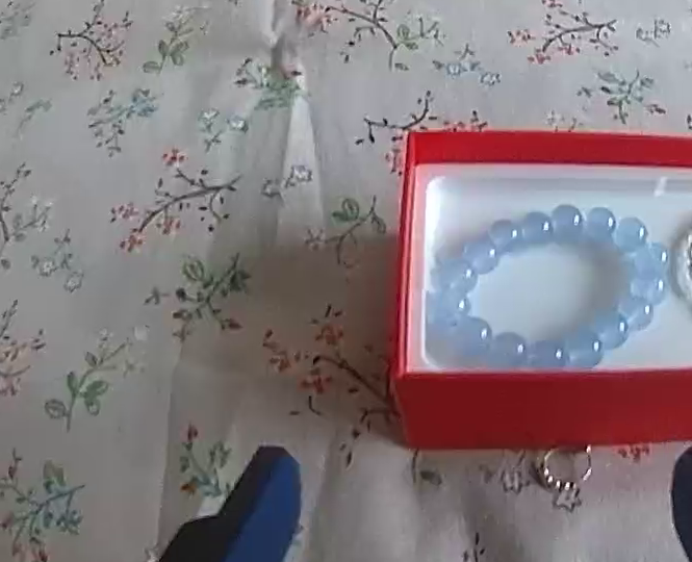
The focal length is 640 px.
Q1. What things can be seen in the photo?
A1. A red box, a light blue beaded bracelet, a ring, part of a white object, floral fabric and the gripper's fingers.

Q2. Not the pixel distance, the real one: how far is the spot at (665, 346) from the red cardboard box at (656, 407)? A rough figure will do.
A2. 21 mm

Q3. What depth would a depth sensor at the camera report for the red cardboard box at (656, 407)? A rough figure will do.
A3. 171 mm

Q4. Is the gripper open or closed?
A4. The gripper is open.

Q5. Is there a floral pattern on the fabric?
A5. Yes, there is.

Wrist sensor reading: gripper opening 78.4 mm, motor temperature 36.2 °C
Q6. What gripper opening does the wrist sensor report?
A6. 78.4 mm

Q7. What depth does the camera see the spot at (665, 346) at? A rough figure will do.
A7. 180 mm

